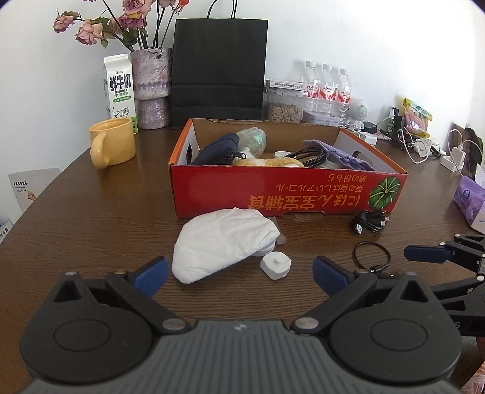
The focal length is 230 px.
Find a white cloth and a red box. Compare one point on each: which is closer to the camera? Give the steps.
White cloth: pixel (221, 239), depth ≈ 21.9 cm
Red box: pixel (273, 194), depth ≈ 26.2 cm
Comparison: 21.9 < 26.2
Answer: white cloth
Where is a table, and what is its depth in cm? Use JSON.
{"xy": [91, 230], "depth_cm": 24.1}
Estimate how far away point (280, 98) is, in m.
0.587
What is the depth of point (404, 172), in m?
0.275
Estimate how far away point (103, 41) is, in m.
0.392
